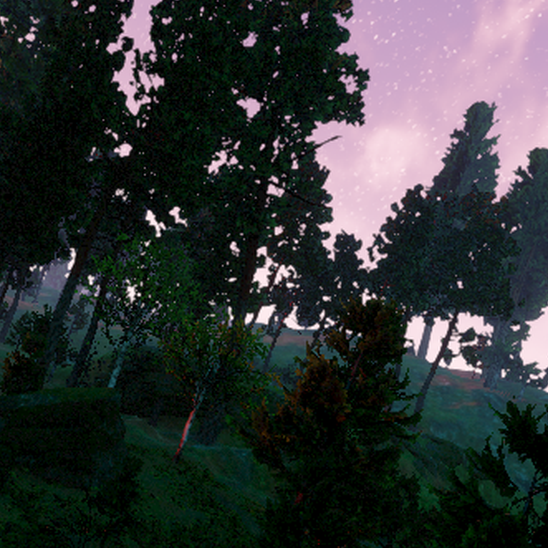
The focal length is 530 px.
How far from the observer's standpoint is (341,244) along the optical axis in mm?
76384

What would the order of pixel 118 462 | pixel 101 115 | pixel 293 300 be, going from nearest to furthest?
1. pixel 118 462
2. pixel 101 115
3. pixel 293 300

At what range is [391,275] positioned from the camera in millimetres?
71872

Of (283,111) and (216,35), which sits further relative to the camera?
(283,111)

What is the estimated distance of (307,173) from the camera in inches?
2858

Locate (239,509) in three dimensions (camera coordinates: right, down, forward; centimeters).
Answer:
(-213, 1384, 3028)

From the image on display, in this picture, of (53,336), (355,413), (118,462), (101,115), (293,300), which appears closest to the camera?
(355,413)

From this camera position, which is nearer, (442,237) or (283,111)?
(283,111)

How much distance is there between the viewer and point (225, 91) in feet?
145

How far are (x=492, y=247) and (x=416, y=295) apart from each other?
46.6 ft

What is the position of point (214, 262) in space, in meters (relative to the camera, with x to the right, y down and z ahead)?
(-6.72, -1.10, 57.04)

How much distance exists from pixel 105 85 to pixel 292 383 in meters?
50.2

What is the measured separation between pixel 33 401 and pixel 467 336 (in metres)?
67.6

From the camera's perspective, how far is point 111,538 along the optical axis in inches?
795

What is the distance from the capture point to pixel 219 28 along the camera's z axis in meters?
47.4

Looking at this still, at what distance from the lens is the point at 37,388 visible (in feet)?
91.4

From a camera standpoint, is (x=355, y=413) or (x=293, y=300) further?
(x=293, y=300)

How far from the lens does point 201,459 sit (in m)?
39.7

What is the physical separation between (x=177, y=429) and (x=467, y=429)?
46430 mm

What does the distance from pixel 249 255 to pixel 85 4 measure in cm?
2761

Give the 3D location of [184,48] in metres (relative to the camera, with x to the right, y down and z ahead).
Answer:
(-7.86, -18.90, 45.56)

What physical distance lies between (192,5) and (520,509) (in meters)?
64.4

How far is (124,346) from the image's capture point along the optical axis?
4470 centimetres
